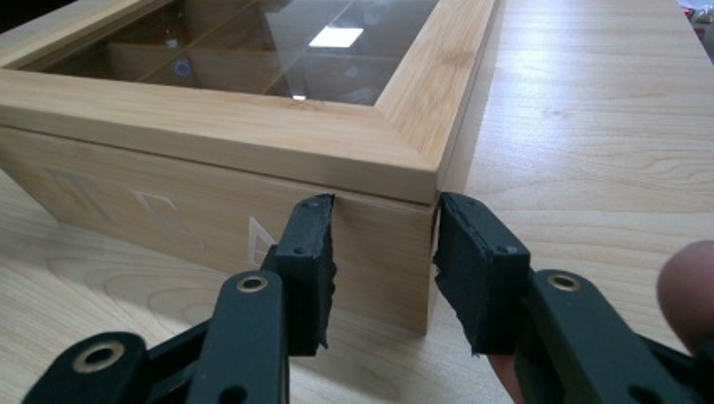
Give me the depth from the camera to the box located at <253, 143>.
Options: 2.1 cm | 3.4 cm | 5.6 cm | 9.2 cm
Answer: 9.2 cm
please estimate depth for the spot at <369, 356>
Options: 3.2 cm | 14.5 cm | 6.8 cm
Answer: 14.5 cm
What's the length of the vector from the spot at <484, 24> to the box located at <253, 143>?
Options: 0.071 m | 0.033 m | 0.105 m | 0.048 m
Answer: 0.105 m
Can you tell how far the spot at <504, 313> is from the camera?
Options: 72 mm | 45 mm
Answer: 72 mm
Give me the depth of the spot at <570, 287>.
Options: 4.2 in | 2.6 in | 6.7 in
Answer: 2.6 in
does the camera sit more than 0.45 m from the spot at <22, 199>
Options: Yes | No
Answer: No
